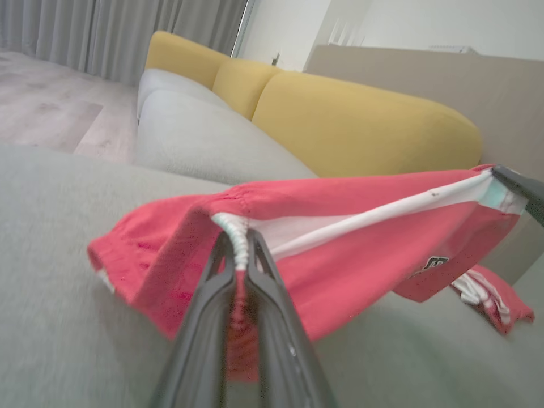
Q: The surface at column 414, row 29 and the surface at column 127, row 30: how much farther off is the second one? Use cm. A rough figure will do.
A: 134 cm
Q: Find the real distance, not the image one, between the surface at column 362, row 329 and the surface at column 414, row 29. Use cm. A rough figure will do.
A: 175 cm
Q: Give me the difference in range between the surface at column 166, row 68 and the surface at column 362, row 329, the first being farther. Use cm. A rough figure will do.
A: 220 cm
